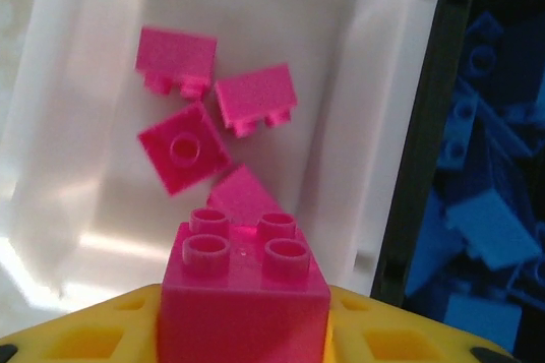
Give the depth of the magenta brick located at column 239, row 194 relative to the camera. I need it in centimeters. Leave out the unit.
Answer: 17
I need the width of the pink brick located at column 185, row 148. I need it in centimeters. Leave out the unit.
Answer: 3
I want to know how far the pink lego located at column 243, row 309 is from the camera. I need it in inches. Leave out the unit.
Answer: 3
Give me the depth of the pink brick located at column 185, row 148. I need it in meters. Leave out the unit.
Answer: 0.18
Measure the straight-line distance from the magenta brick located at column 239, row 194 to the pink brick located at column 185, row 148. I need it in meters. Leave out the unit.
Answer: 0.03
